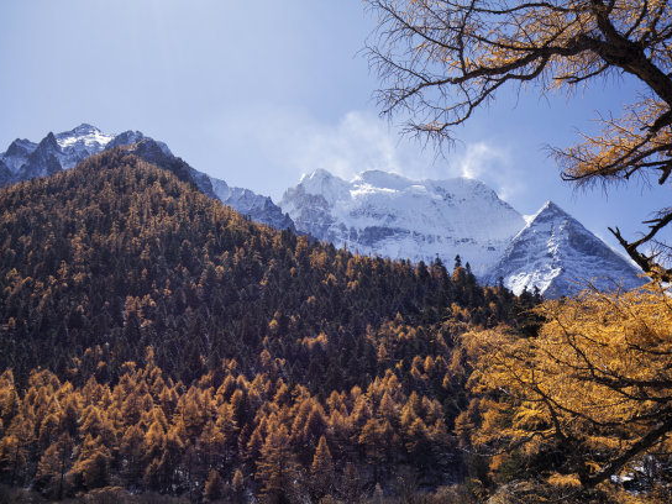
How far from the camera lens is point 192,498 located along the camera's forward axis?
58.4m

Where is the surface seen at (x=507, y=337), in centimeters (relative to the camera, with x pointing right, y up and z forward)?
(286, -144, 705)

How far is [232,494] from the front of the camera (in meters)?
56.9

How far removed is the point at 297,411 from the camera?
70359 millimetres

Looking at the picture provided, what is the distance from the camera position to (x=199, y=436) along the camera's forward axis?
2609 inches

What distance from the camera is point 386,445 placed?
60.5 meters

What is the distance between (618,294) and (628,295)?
9 centimetres

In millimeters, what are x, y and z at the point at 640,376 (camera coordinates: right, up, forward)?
(2366, -965, 3246)

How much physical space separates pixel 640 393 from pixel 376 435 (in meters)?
62.4

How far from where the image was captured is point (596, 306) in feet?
12.0

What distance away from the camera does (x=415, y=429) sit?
196 feet

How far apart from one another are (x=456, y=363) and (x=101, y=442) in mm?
57500

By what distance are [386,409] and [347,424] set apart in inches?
245

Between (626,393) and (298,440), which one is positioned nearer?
(626,393)

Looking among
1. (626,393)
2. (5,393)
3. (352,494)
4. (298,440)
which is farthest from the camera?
(5,393)

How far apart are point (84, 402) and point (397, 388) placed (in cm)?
5795

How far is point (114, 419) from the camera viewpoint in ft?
237

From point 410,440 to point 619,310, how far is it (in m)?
63.5

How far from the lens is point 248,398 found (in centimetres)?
7597

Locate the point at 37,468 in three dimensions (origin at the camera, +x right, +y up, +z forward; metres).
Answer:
(-43.12, -31.42, 63.40)

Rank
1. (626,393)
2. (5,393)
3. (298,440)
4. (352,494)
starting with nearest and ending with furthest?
(626,393)
(352,494)
(298,440)
(5,393)
